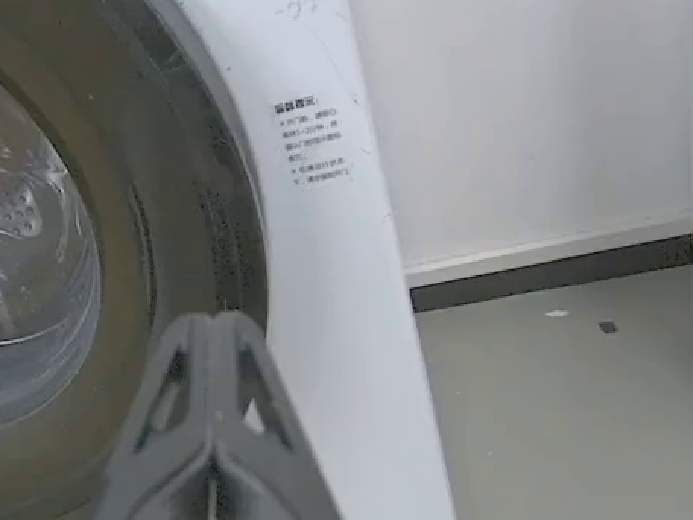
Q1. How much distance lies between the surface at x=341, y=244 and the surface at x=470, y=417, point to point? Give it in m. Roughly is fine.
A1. 0.51 meters

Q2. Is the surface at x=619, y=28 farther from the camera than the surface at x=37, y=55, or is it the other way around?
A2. the surface at x=619, y=28

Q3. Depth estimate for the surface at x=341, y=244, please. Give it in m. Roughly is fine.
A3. 0.41 meters

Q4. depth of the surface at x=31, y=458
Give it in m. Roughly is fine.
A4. 0.45 meters

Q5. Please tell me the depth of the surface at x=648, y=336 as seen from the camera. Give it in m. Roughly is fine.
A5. 0.92 meters

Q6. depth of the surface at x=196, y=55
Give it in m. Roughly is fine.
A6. 0.34 meters

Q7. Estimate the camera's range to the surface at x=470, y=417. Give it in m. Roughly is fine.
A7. 0.87 meters

